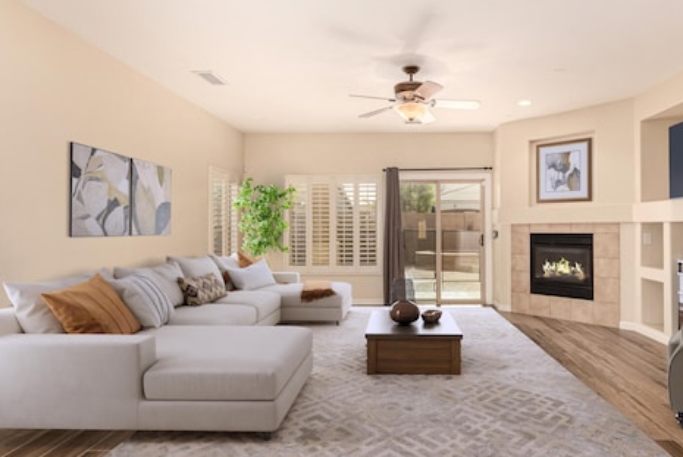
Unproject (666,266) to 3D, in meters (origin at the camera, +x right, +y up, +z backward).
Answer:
(3.55, -0.42, -5.05)

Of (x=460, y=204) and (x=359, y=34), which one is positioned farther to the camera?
(x=460, y=204)

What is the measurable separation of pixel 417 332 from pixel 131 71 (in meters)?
3.77

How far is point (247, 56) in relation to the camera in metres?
4.55

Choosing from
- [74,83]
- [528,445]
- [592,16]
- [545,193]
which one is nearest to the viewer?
[528,445]

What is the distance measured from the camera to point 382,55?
14.2ft

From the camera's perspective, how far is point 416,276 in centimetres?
809

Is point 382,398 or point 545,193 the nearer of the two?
point 382,398

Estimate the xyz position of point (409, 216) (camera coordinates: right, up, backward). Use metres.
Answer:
(1.15, 0.19, -8.05)

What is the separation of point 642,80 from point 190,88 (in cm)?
500

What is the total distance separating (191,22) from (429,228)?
5.15 metres

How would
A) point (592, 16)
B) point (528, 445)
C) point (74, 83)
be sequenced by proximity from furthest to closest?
point (74, 83) > point (592, 16) > point (528, 445)

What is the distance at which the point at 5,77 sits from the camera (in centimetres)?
351

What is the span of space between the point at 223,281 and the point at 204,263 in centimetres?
46

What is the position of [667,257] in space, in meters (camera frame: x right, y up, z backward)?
(3.55, -0.32, -5.01)

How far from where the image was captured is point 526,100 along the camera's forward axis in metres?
5.85

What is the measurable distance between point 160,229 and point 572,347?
4616 millimetres

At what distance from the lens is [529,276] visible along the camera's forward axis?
687 cm

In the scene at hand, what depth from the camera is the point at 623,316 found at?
5.87 meters

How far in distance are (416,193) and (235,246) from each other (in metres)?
3.03

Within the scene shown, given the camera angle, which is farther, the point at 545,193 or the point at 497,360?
the point at 545,193

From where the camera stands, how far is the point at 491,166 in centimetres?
779

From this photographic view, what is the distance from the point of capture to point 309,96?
5855 millimetres
